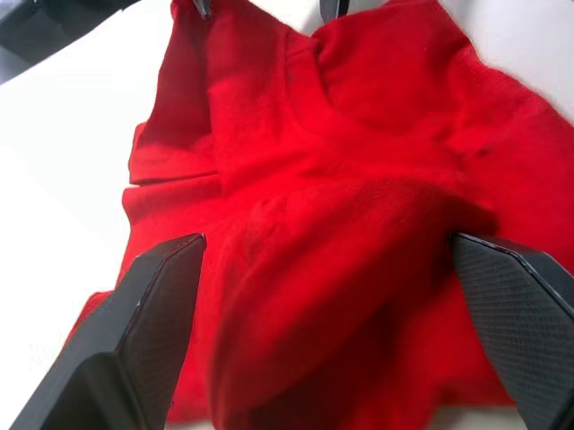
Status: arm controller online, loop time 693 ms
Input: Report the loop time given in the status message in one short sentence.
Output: The loop time is 693 ms.
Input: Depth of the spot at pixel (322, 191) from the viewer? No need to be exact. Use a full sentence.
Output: The camera sees the spot at pixel (322, 191) at a depth of 10 centimeters.
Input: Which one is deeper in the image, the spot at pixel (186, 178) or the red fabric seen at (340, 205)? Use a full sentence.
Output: Between the spot at pixel (186, 178) and the red fabric seen at (340, 205), the one that lies farther from the camera is the spot at pixel (186, 178).
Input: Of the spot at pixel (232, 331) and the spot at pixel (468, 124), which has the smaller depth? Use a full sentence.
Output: Between the spot at pixel (232, 331) and the spot at pixel (468, 124), the one closer to the camera is the spot at pixel (232, 331).
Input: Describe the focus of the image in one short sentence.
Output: The image is somewhat blurry, especially in the nearest parts.
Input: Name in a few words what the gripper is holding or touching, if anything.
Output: Possibly touching red fabric
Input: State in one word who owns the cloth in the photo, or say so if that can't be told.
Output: Unknown
